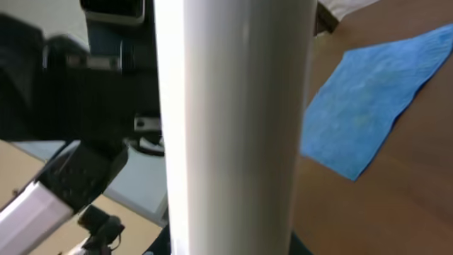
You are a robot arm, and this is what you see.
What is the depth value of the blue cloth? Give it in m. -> I'd estimate 0.484m.
